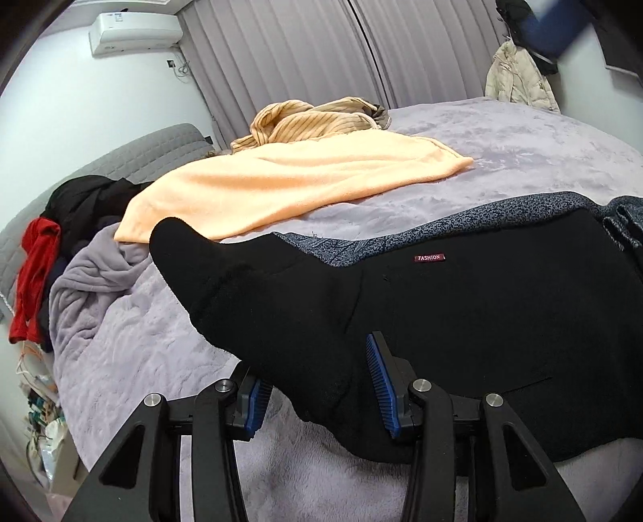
Q: Has the spot at (151, 350) got more than 40cm of space between it and the camera?
Options: Yes | No
A: No
Q: Has the peach towel at (289, 185) got more than 20cm of space between it and the camera?
Options: No | Yes
A: Yes
Q: Has the black pants at (462, 321) got more than 23cm of space between it and the camera?
Options: Yes | No
A: No
Q: Has the small red label at (429, 257) got more than 9.2cm of space between it and the camera?
Options: Yes | No
A: Yes
Q: Has the crumpled striped tan garment at (310, 121) got more than 40cm of space between it and the camera?
Options: No | Yes
A: Yes
